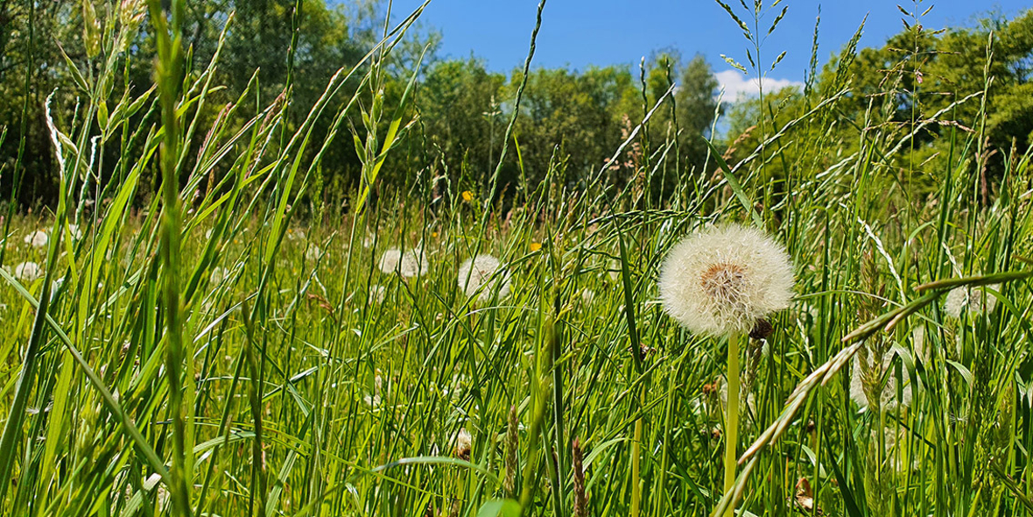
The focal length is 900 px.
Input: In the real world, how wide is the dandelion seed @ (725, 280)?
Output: 4.4 cm
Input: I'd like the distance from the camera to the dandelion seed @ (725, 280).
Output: 29.4 cm
